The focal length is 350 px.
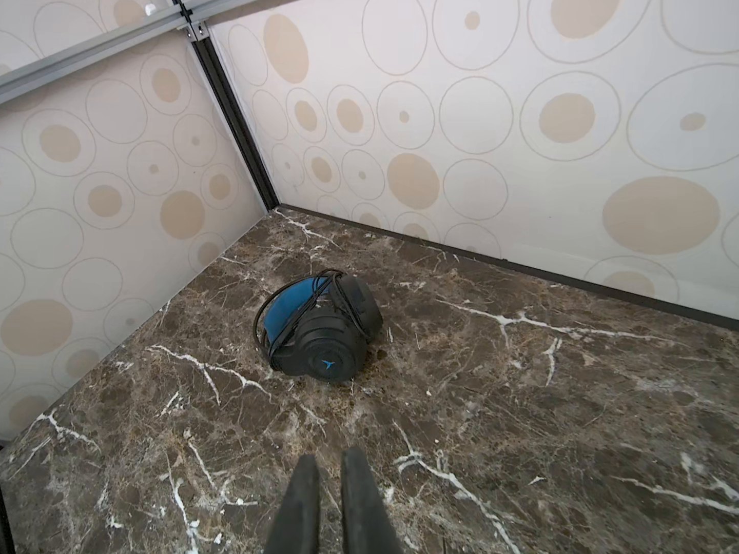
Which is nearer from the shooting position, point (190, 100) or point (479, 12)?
point (479, 12)

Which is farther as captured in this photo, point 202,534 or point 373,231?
point 373,231

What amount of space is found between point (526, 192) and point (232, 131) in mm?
647

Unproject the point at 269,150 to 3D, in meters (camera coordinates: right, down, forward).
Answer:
(-0.247, -0.289, 0.809)

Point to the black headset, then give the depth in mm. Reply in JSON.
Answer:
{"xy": [319, 333], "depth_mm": 438}

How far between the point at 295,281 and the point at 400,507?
13.92 inches

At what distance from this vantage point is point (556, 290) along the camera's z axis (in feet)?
1.749

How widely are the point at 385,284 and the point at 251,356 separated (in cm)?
25.4

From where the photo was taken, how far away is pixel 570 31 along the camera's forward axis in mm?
385

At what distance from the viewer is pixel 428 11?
44.0 cm

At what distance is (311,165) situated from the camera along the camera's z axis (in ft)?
2.490

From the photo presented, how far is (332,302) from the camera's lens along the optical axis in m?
0.480

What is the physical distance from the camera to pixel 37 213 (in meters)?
0.536

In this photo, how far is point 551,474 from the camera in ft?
1.251

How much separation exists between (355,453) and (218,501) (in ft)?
1.405

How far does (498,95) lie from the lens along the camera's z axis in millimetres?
464

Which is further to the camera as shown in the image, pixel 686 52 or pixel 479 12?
pixel 479 12

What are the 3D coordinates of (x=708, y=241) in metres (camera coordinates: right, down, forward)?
(0.387, -0.040, 0.447)
